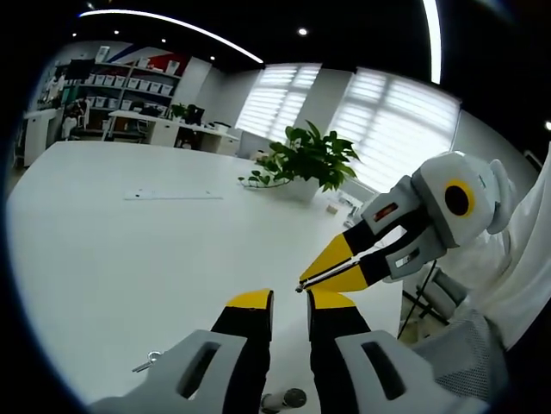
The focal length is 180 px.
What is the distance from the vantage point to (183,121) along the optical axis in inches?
106.22

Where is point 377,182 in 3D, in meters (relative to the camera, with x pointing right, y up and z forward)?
(1.166, 0.358, 2.116)

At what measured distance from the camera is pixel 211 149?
2973mm

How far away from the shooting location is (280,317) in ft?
0.758

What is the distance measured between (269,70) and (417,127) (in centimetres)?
338.3

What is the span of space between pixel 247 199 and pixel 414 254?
20.83 inches

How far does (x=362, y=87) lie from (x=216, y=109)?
13.125ft

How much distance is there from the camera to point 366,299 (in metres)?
0.341

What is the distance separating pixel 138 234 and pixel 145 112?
11.517 feet

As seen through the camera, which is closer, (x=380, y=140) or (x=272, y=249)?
(x=272, y=249)

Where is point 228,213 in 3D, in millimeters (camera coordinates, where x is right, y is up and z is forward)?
(-150, -8, 453)

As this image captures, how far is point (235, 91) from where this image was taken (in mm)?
3920

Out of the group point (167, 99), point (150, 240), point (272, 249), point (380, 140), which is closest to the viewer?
point (150, 240)

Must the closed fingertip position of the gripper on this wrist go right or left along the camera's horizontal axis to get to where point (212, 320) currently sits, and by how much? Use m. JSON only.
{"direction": "left", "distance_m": 0.096}

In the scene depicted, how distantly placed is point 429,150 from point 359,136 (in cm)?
100.0

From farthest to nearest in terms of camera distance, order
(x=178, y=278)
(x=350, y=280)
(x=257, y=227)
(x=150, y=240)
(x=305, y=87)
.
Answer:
(x=305, y=87) → (x=257, y=227) → (x=150, y=240) → (x=178, y=278) → (x=350, y=280)

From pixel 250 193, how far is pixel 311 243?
0.298 metres

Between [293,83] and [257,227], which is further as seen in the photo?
[293,83]

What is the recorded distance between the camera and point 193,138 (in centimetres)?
319.9

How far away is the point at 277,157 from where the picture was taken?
0.774 metres

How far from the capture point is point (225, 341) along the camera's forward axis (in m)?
0.054

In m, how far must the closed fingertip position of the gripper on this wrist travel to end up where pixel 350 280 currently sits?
0.047

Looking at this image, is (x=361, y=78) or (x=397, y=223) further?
(x=361, y=78)

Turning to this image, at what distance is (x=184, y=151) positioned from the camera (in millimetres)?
837

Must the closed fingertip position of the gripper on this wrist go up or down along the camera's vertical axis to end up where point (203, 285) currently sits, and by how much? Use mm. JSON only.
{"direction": "down", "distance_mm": 49}

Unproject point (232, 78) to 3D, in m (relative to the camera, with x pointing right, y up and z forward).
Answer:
(-1.583, 3.817, 4.068)

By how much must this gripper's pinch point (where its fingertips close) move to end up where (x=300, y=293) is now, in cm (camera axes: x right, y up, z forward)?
(2.0, -8.7, 18.0)
